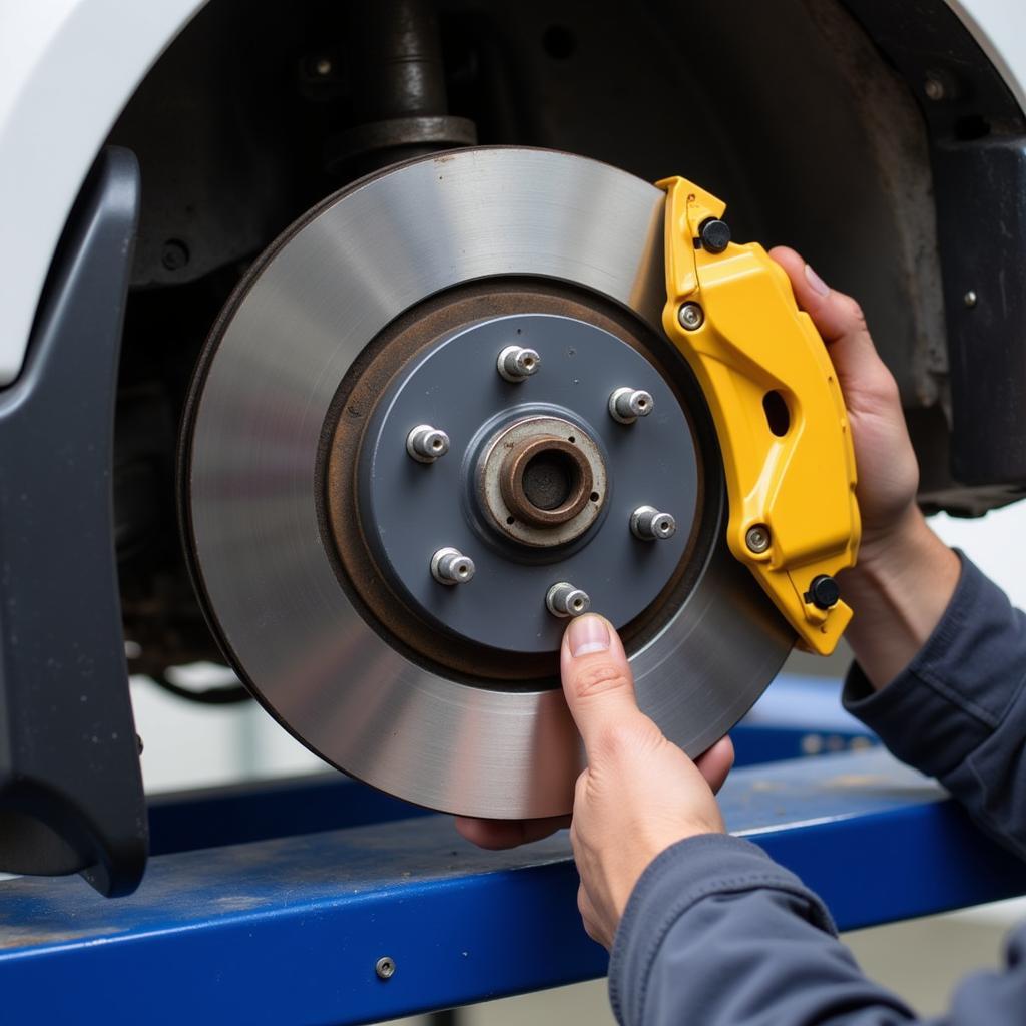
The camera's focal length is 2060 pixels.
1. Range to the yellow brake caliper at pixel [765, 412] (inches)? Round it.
41 in.
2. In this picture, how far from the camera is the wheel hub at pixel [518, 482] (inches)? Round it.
38 in.
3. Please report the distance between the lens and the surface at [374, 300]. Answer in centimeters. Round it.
96 cm.
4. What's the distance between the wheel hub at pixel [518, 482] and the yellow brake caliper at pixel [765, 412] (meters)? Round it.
0.16 m.
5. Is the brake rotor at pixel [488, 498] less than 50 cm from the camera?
No.
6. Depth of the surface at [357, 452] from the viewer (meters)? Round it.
0.96 m.
